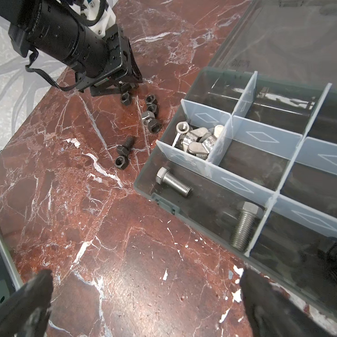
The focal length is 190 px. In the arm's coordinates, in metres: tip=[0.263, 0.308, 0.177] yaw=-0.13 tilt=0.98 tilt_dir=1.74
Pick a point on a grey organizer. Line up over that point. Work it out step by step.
Grey organizer: at (169, 204)
Where the gripper would land: (197, 272)
Offset right in the picture ≈ -0.016 m
Offset up in the picture ≈ 0.068 m
Picture right, in the arm's axes = (cos(yaw), sin(yaw)) = (cos(-0.13), sin(-0.13)) = (0.992, -0.130)
Picture up, in the arm's axes = (-sin(yaw), cos(yaw)) = (0.130, 0.992)
Move = offset right · picture right + offset up · picture up = -0.016 · (0.992, -0.130) + 0.068 · (0.130, 0.992) = (-0.007, 0.070) m
Goal = tip + move = (0.263, 0.308) + (-0.007, 0.070) = (0.256, 0.378) m
Length of the move = √((-0.007)² + 0.070²) = 0.070 m
Lined up to begin with (within 0.02 m)? 0.070 ≥ 0.02, so no
